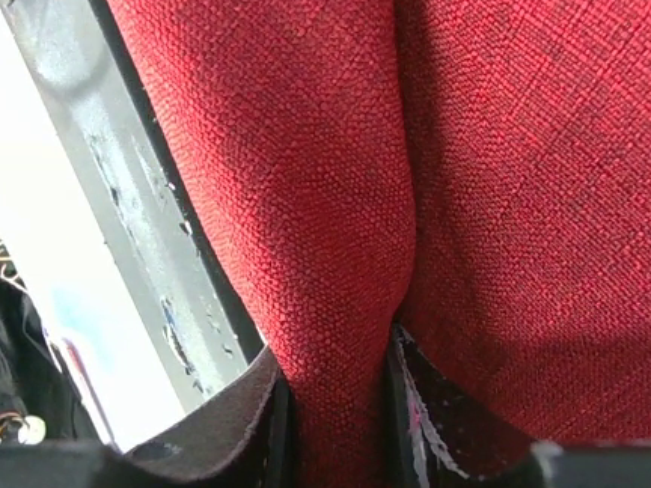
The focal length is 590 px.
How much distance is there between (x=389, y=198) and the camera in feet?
0.36

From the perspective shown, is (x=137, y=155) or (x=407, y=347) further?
(x=137, y=155)

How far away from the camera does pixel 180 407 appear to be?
1.130ft

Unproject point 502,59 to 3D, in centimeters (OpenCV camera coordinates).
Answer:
(2.8, -3.0, 9.4)

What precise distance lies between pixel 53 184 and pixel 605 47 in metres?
0.37

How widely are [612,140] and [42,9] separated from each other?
0.27 m

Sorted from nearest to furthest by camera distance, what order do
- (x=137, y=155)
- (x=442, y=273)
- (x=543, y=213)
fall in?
(x=543, y=213), (x=442, y=273), (x=137, y=155)

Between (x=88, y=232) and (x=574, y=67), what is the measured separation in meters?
0.33

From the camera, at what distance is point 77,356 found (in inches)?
22.92

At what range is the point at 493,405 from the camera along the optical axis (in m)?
0.12

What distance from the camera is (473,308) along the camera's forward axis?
4.54 inches

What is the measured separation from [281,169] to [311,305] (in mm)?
25

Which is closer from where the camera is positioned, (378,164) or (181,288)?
(378,164)

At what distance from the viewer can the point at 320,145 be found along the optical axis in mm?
102

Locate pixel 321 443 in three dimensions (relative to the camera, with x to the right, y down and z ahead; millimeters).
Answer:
(-1, 38, 111)

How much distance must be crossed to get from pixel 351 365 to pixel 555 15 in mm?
68

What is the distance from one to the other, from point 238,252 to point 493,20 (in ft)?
0.19

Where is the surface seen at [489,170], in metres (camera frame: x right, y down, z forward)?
(0.029, -0.013, 0.102)

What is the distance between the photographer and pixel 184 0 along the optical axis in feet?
0.33

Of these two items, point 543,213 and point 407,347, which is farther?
point 407,347

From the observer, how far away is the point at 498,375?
117 millimetres

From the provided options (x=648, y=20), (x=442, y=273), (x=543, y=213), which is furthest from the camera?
(x=442, y=273)

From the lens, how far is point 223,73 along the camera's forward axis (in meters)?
0.10
